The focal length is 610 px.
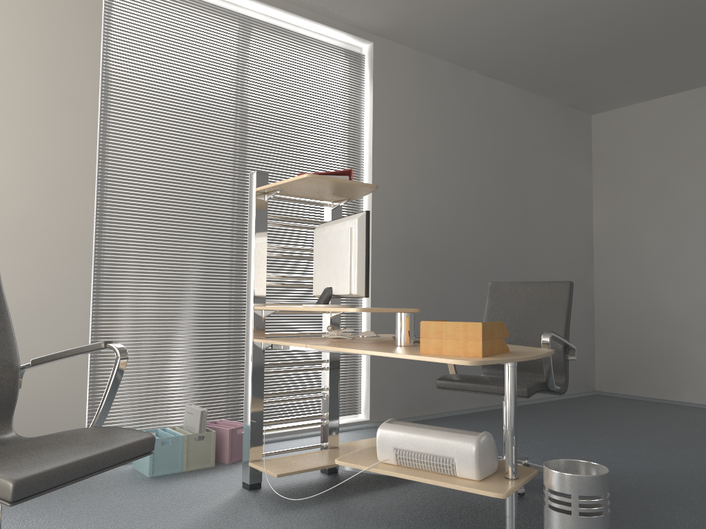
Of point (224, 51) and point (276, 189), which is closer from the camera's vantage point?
point (276, 189)

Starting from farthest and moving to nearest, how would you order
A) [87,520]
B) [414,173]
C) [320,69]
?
[414,173], [320,69], [87,520]

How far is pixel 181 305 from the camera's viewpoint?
375cm

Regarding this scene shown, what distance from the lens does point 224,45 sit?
400 cm

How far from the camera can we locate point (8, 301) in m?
3.10

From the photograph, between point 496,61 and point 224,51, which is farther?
point 496,61

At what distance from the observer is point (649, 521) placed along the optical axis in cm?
259

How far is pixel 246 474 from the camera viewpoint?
117 inches

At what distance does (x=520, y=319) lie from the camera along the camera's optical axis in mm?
3384

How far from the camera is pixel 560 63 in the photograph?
17.2 feet

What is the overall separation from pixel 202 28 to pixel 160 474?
2.70m

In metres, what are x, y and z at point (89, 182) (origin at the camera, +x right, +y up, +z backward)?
(-1.45, 0.45, -3.37)

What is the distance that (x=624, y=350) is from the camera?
6.22 meters

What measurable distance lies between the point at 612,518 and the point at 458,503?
0.65 metres

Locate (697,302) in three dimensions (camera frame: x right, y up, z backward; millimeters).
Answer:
(3206, -356, -5692)

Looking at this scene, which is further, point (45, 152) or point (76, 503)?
point (45, 152)

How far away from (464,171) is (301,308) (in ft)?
10.1

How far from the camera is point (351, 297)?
2.72 m

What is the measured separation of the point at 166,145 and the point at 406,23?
2.03 meters

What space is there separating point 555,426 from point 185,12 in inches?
154

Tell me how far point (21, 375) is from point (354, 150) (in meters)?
3.16

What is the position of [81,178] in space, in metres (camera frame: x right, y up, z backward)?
(-1.49, 0.47, -3.35)

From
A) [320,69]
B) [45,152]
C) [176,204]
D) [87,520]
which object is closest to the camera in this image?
[87,520]
